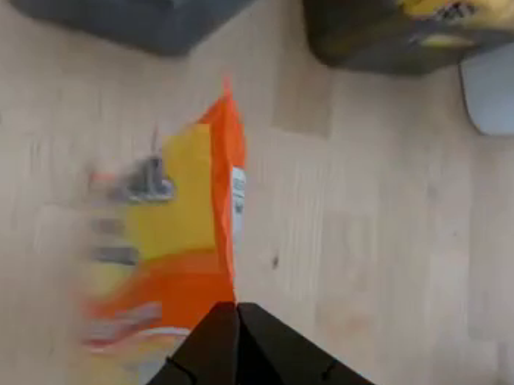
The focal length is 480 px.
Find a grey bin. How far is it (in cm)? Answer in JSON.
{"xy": [153, 9], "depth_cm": 25.1}
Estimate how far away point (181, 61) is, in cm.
31.0
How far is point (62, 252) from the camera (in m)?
0.272
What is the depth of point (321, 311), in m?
0.338
